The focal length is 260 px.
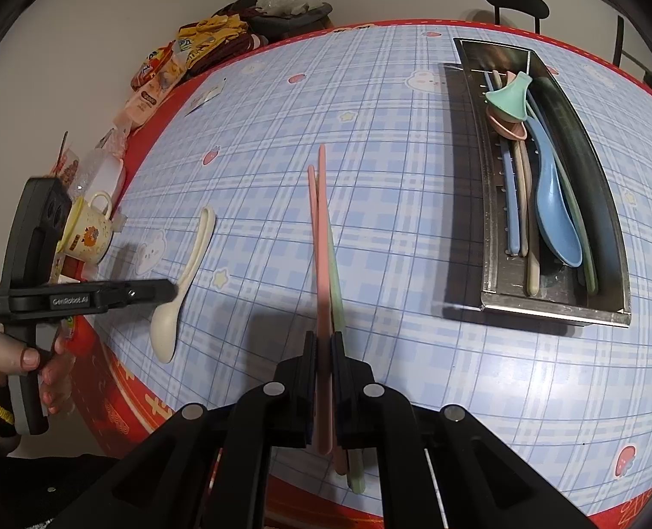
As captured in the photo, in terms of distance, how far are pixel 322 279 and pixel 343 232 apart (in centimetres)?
3.9

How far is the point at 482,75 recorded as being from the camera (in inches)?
7.67

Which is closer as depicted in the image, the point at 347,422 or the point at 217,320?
the point at 347,422

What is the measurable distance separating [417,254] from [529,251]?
0.074 m

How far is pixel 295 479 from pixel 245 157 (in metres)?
0.291

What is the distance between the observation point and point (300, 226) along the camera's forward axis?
7.66 inches

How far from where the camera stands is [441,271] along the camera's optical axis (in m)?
0.148

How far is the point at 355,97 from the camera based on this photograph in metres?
0.237

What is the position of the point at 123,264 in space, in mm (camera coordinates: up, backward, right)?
(2, -282, -276)

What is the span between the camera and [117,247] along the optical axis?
1.009 feet

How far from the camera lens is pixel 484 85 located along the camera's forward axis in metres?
0.189

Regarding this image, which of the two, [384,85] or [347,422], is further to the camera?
[384,85]

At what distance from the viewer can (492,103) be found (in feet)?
0.424

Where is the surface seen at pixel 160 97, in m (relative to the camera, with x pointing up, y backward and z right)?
(0.491, -0.541, -0.479)

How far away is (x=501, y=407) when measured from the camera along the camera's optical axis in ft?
0.346

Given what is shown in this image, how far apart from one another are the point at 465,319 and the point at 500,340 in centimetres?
2.5

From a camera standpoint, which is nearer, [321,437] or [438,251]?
[321,437]

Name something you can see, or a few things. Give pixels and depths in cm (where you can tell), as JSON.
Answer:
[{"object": "steel tray", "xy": [551, 305]}, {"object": "mint spoon", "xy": [510, 99], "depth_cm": 14.1}, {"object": "pink spoon", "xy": [508, 129], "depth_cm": 13.5}, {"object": "patterned mug", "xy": [88, 232]}, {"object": "cream spoon", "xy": [173, 303], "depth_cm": 20.2}, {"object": "blue spoon", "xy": [555, 208]}]
